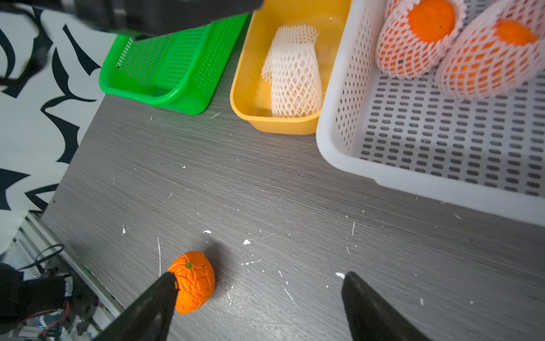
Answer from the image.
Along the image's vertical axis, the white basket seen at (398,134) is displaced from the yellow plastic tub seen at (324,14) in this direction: down.
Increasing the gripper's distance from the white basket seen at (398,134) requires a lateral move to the left.
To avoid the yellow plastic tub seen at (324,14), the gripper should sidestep left.
